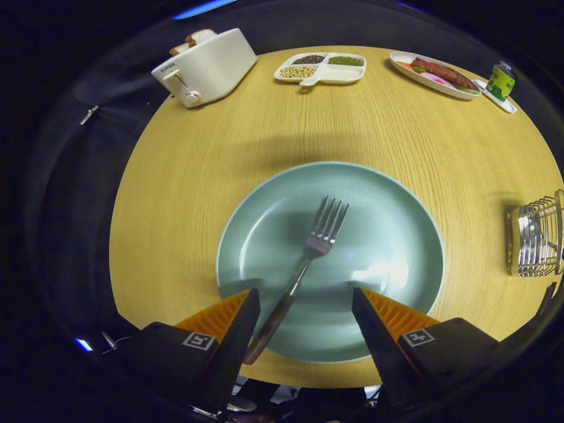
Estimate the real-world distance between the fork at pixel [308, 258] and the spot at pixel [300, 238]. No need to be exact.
Best guess: 2 centimeters.
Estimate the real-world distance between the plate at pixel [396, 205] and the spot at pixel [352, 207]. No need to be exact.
Best guess: 4 centimeters.
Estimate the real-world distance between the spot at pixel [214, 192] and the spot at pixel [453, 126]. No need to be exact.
Best guess: 35 centimeters.
